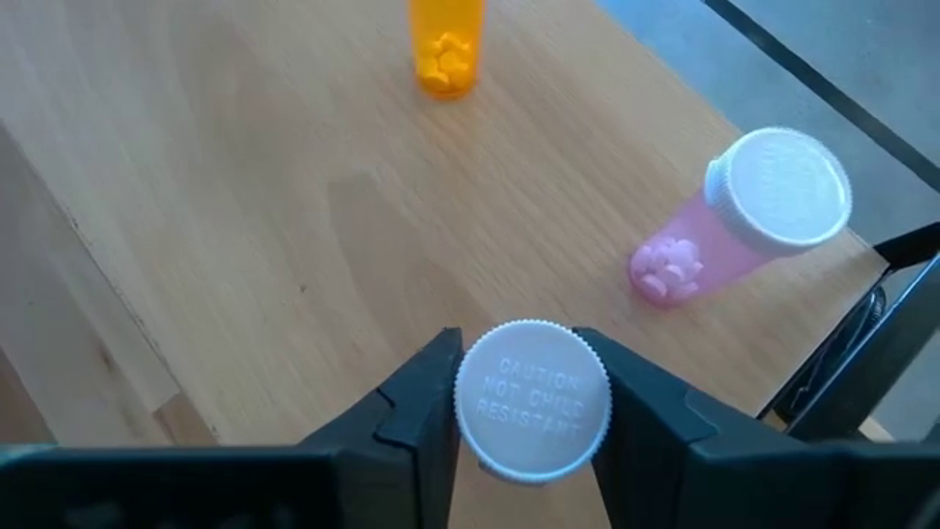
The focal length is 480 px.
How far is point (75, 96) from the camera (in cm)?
16.1
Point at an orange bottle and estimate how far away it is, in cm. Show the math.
Position in the image: (445, 43)
Edges: (413, 49), (478, 49)
Apparent size = 478 - 413 = 65 px
Actual size ≈ 2.1 cm
Depth = focal length · actual size / apparent size = 480 · 2.1 / 65 = 15.5 cm
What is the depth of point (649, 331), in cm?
14.7
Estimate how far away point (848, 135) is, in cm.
136.4
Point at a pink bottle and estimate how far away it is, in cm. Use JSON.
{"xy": [742, 221], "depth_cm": 9.4}
